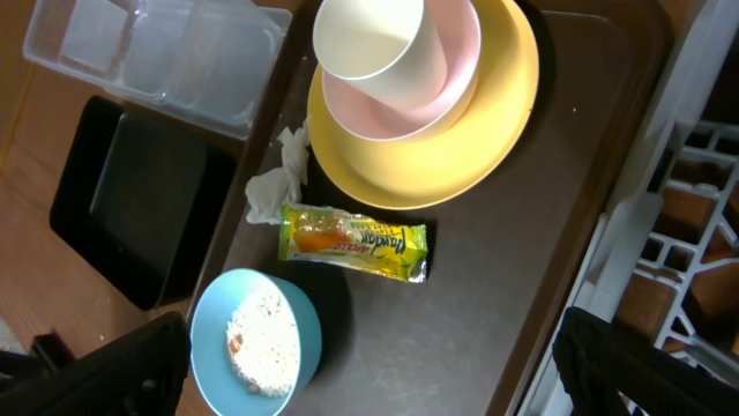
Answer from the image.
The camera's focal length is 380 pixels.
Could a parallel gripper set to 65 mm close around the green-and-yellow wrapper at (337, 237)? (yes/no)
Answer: Yes
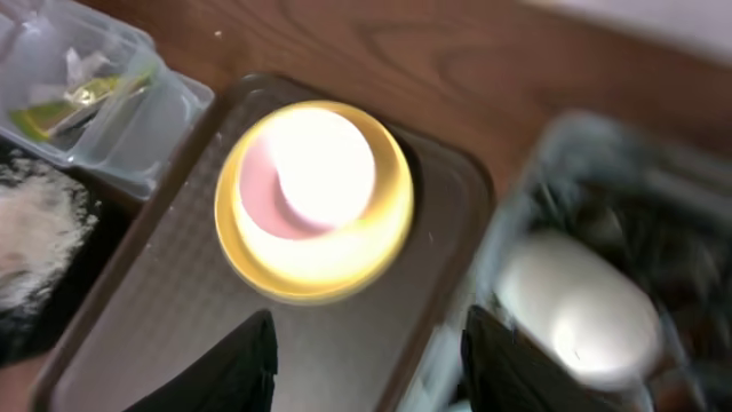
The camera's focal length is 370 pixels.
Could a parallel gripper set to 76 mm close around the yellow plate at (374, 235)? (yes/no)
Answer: No
